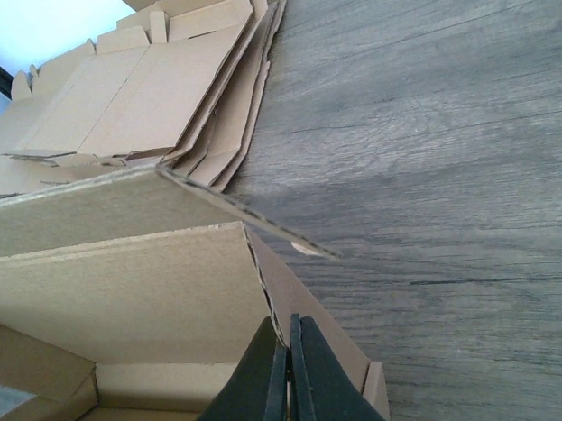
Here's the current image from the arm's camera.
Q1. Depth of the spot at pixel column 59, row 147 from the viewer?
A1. 0.453 m.

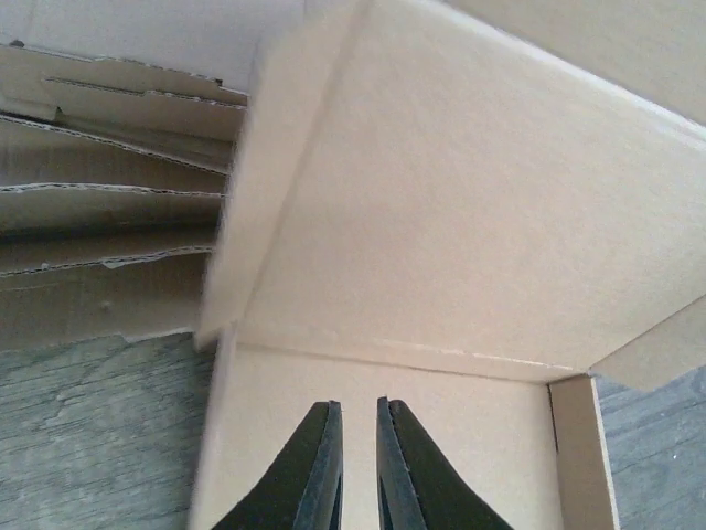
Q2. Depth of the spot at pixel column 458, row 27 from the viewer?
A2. 0.090 m.

